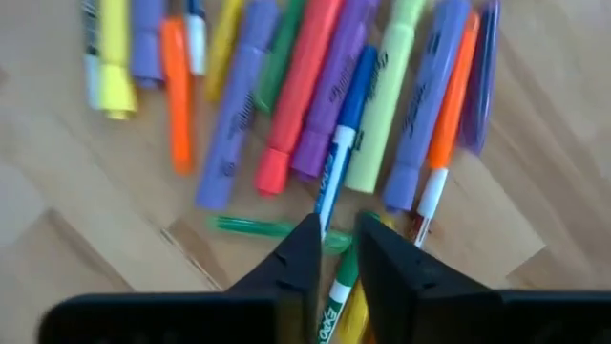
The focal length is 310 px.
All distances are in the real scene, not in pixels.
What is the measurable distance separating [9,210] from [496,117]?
0.301 meters

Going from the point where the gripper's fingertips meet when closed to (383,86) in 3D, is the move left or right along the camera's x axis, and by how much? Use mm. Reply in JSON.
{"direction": "right", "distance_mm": 28}

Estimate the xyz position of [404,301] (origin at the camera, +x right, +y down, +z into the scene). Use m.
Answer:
(0.019, 0.026, 0.063)

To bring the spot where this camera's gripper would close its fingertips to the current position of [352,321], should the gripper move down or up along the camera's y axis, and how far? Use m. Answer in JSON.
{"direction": "down", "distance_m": 0.074}

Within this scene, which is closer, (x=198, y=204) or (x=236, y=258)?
(x=198, y=204)

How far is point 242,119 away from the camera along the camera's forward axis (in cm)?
17.2

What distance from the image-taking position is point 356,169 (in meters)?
0.173

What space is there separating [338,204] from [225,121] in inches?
3.21

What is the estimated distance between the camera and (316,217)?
100 millimetres

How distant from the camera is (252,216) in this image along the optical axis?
0.624ft

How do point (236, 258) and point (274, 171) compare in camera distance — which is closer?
point (274, 171)

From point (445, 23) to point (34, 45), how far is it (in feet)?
0.753

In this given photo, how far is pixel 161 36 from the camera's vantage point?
167 mm

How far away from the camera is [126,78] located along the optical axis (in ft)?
0.554

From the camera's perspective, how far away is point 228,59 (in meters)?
0.173

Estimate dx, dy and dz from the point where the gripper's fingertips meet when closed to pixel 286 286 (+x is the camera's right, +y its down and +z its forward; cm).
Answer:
(-1.5, 0.3, -5.0)

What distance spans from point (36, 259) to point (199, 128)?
133mm

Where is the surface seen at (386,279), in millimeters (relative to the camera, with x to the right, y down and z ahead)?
(18, 25, 73)

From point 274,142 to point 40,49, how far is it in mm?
145

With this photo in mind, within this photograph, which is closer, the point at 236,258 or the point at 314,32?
the point at 314,32

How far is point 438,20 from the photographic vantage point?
164 mm

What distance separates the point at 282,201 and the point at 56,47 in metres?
0.157

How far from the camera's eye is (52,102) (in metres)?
0.180

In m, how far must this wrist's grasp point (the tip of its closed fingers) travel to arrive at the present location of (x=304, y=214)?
0.083

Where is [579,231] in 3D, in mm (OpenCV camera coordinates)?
(171, 38, 196)
